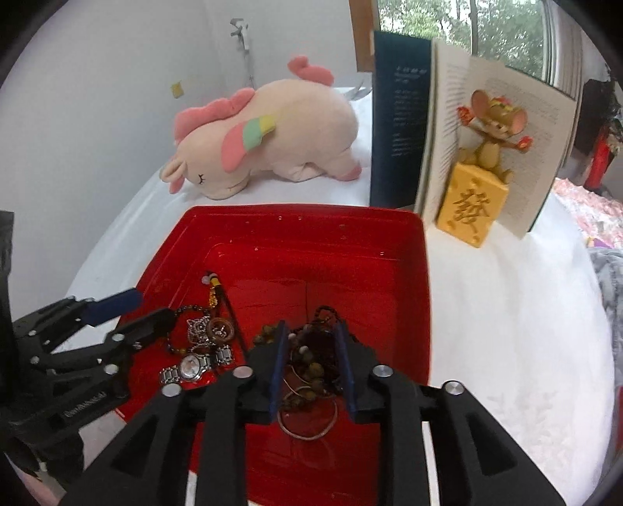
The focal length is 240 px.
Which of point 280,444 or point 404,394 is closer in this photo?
point 404,394

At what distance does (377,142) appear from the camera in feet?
0.689

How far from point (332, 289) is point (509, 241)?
0.797 ft

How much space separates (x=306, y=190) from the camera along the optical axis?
1.121 ft

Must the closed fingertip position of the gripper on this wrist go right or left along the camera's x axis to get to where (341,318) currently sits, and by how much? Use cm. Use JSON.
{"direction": "right", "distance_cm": 2.6}

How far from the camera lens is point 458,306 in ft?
0.651

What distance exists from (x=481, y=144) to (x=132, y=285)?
1.586ft

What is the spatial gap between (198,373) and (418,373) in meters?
0.186

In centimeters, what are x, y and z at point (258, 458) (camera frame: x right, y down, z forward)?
(-4.3, 15.8, 14.6)

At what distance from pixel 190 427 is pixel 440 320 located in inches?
8.22

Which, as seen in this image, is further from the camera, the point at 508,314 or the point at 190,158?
the point at 190,158

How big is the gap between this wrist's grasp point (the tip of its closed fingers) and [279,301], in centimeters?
11.1

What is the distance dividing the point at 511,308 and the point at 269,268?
270 millimetres

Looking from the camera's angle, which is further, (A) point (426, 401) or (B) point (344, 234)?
(B) point (344, 234)

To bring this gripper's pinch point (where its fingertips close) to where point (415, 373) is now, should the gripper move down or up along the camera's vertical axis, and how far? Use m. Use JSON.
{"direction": "down", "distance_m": 0.032}

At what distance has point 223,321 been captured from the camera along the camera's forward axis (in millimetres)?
218

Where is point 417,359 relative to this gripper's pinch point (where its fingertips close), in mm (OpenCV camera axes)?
(67, 23, 5)

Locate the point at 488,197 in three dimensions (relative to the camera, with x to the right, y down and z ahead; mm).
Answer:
(185, -72, 192)

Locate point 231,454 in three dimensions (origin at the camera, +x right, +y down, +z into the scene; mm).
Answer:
(-20, 47, 43)

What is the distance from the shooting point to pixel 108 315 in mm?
134

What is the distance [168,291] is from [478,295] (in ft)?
1.088

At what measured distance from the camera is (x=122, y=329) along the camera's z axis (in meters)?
0.107

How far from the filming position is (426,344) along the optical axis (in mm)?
122

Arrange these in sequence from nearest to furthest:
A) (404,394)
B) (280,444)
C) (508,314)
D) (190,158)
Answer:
1. (404,394)
2. (280,444)
3. (508,314)
4. (190,158)

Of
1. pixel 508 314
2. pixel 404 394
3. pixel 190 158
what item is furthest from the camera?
pixel 190 158

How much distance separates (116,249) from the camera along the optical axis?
0.356 meters

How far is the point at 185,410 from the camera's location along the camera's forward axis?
6.1cm
